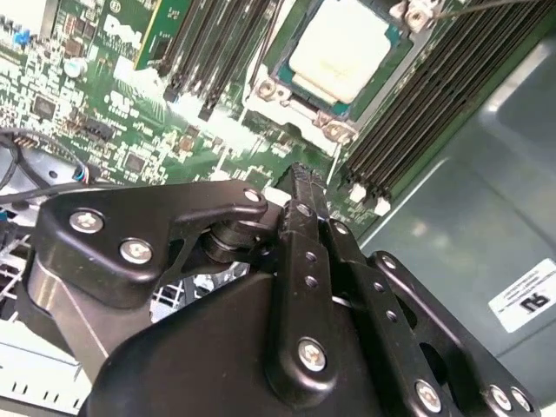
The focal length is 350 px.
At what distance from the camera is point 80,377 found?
0.691 ft

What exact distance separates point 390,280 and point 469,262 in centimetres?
8.0

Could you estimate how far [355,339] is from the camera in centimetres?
8.1

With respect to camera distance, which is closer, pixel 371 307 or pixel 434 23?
pixel 371 307

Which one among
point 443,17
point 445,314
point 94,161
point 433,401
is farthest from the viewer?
point 94,161

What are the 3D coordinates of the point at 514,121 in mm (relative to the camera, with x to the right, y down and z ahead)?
(127, -46, 182)

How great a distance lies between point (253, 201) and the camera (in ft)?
0.365

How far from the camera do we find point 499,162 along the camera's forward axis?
177 mm

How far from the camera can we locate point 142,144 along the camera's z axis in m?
0.215

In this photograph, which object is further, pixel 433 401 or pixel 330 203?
pixel 330 203

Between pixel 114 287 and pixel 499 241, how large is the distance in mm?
162

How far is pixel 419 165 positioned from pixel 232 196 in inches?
6.22

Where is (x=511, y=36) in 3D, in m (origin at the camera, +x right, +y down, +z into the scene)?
(0.125, -0.091, 0.182)

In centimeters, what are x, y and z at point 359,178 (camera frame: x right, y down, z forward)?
(5.3, -1.8, 21.9)

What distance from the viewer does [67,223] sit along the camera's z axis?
0.218ft

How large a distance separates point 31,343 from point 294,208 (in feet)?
0.598

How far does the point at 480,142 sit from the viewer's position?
19.4 centimetres

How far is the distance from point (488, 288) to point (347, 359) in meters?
0.110

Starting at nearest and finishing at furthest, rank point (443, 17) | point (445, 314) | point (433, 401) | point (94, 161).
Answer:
point (433, 401) < point (445, 314) < point (443, 17) < point (94, 161)

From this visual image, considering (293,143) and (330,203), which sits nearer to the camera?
(293,143)

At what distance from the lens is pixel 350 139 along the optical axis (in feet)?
0.697

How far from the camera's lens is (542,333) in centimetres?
12.5

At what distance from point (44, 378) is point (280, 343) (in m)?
0.223
